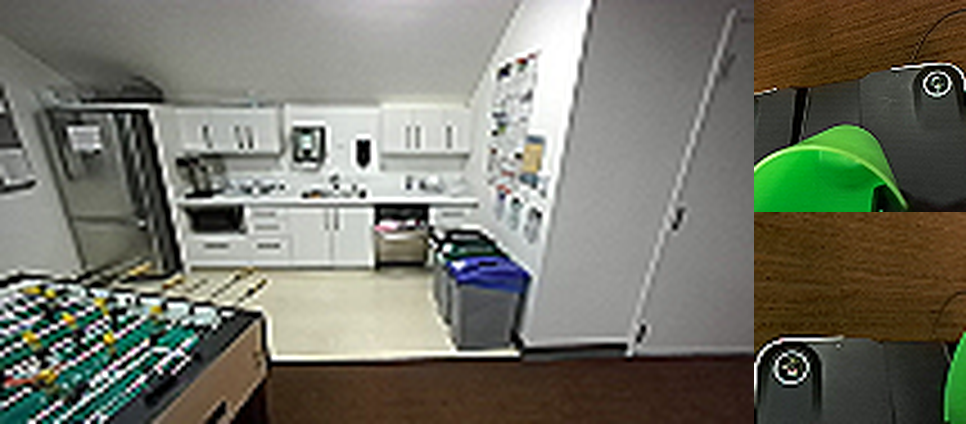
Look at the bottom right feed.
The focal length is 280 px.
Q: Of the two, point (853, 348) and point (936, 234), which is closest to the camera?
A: Point (853, 348)
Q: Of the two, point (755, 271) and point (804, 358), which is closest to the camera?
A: Point (804, 358)
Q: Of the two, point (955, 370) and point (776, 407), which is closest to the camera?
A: Point (955, 370)
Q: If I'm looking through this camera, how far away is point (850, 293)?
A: About 90.4 cm
